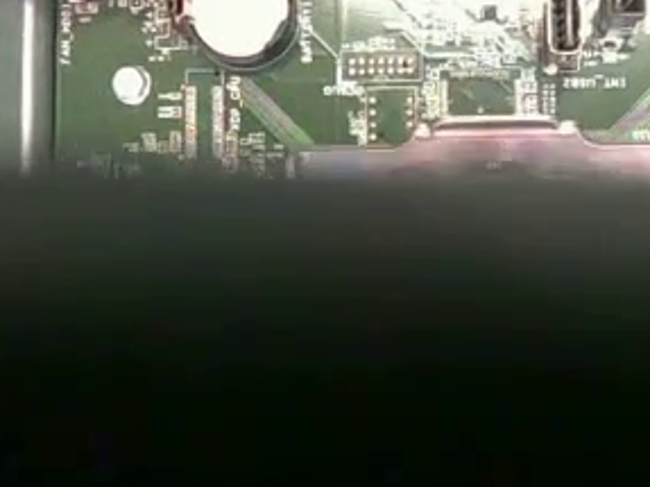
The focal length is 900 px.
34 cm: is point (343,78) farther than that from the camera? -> No.
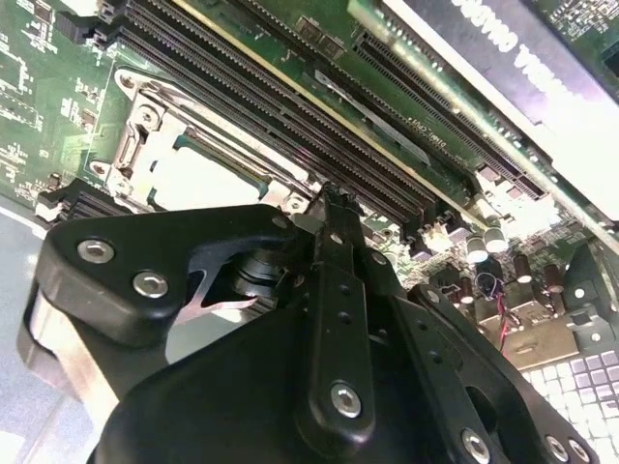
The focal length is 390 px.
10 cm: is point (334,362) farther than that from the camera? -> No.
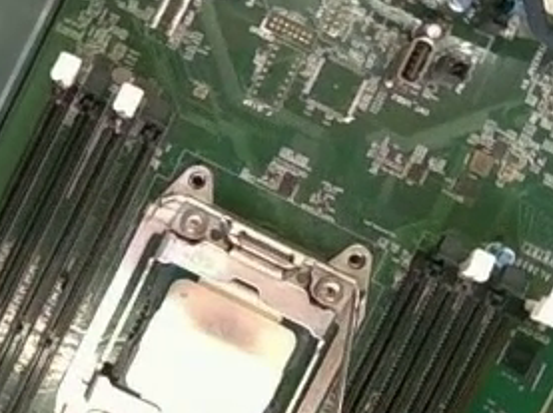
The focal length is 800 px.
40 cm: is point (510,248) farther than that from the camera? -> No.
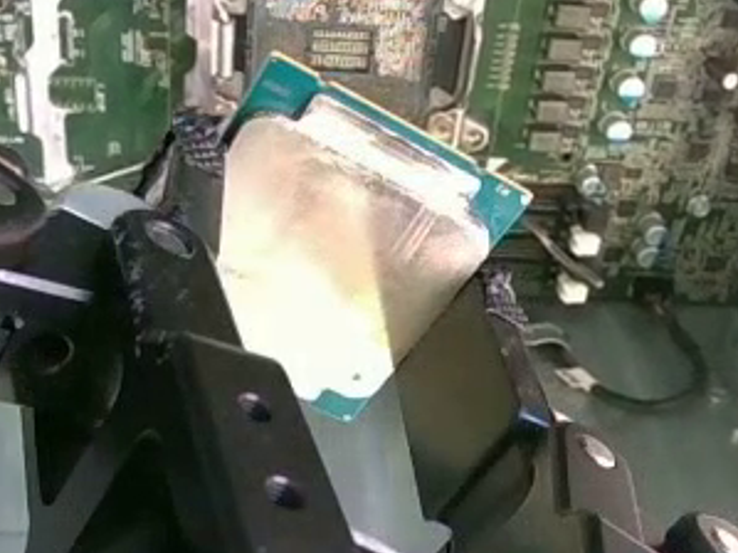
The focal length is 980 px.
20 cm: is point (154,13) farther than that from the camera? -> Yes.
